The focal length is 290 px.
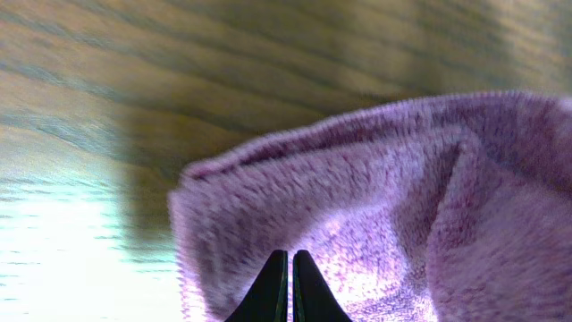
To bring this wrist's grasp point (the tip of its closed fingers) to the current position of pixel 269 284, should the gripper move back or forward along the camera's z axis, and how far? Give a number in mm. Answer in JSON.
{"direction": "back", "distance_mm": 26}

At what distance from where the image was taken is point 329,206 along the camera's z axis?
0.377ft

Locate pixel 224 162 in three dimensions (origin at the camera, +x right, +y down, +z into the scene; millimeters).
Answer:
(-23, 0, 104)

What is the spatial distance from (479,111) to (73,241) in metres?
0.171

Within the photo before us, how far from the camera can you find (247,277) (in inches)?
4.36

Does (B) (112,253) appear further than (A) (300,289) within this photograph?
Yes

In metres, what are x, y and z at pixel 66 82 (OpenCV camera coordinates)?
(-0.068, -0.024, 0.088)

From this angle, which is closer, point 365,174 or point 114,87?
point 114,87

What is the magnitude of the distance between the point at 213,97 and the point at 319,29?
5.1 cm

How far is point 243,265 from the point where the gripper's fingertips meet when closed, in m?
0.022

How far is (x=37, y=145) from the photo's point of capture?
3.46 inches

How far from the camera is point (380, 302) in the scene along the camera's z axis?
13.5cm

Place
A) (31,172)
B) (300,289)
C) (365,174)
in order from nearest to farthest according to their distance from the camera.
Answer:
(300,289), (31,172), (365,174)

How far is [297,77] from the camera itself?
115 millimetres

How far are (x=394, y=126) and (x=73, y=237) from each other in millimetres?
126

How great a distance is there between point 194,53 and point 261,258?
7.8 centimetres

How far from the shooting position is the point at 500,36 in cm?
15.3

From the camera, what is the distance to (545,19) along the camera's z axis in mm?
164

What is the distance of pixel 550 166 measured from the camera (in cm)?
13.0

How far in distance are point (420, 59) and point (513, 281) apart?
106 mm

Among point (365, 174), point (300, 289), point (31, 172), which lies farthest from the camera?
point (365, 174)

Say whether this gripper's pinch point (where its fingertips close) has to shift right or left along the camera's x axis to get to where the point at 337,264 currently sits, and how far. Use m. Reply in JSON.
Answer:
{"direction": "right", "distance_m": 0.022}

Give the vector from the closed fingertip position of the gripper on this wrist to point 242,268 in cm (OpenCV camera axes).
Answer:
(-1.6, 0.7, 1.5)

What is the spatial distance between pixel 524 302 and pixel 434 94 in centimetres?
9.9

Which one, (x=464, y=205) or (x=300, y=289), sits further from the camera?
(x=464, y=205)

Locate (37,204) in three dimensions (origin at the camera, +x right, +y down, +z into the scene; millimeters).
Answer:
(-79, 13, 90)

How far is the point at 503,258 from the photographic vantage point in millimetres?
126
